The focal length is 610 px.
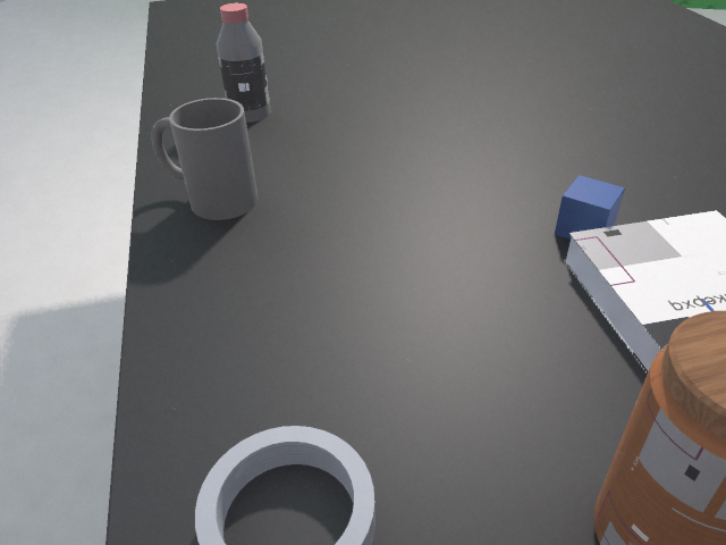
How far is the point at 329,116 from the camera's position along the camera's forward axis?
761 mm

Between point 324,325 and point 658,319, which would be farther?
point 324,325

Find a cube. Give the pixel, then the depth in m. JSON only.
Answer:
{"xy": [588, 206], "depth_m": 0.525}

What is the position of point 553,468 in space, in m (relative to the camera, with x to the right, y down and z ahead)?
(0.116, 0.120, 0.376)

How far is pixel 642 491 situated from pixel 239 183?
1.398ft

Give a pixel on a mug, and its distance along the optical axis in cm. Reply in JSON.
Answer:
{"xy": [211, 157], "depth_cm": 55.0}

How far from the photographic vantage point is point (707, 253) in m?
0.486

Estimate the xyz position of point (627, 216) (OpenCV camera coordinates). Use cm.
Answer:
(24.9, -5.3, 57.9)

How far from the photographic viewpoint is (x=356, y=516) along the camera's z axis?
33.1 cm

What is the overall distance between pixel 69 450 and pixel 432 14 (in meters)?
1.101

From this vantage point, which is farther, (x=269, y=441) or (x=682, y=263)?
(x=682, y=263)

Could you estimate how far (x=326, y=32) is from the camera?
3.279 feet

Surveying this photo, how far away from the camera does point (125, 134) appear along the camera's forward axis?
2348 millimetres

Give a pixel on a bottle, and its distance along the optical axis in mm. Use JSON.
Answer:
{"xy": [243, 63], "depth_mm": 708}

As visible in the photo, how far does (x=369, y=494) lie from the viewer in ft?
1.116

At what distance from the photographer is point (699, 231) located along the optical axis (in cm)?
50.9

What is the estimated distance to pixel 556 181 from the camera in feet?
2.068

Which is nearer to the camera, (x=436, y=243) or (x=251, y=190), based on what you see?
(x=436, y=243)

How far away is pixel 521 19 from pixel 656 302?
72.6 centimetres

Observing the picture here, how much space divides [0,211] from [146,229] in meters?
1.675
